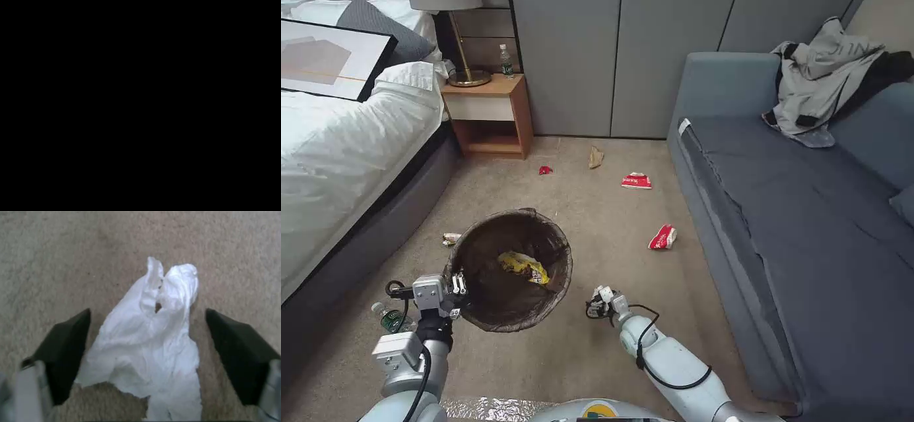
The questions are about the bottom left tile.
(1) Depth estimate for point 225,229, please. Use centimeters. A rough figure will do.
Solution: 16 cm.
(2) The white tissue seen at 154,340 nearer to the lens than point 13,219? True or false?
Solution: True.
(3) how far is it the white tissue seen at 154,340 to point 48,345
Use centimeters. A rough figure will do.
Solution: 6 cm.
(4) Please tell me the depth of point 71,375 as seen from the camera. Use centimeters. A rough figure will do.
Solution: 9 cm.
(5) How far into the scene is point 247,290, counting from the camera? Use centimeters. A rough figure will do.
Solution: 14 cm.
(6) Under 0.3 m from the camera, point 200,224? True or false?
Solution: True.
